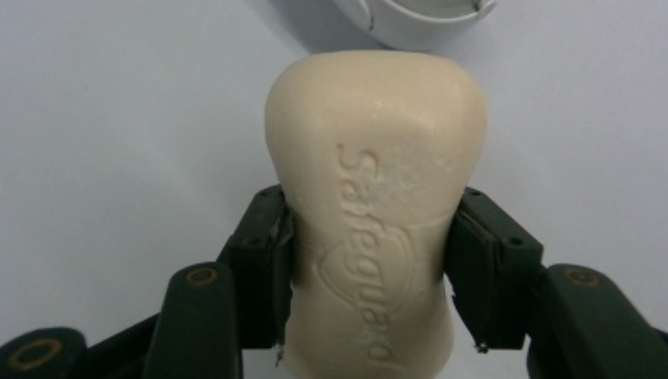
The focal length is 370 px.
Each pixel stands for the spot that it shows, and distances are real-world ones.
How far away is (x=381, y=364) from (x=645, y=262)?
0.188 m

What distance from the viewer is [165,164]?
179 millimetres

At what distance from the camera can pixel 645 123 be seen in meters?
0.212

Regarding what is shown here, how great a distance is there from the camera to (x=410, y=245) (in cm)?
8.3

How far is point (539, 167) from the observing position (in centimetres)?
19.9

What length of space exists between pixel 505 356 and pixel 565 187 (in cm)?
9.5

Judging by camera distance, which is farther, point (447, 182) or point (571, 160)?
point (571, 160)

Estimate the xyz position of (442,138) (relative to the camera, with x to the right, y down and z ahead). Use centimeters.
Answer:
(2.2, -1.0, 7.6)

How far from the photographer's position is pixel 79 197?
0.172 m

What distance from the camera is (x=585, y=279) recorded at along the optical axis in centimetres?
6.5

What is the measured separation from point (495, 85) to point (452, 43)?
0.111 feet

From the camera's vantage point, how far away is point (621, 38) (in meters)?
0.220

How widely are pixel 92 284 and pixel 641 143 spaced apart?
0.297 m

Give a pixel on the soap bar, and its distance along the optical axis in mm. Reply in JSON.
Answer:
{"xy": [376, 199], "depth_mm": 80}

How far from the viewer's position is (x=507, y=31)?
213mm

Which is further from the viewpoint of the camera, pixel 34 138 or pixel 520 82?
pixel 520 82

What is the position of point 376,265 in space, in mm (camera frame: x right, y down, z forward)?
(10, 17, 84)

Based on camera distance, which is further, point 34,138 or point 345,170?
point 34,138
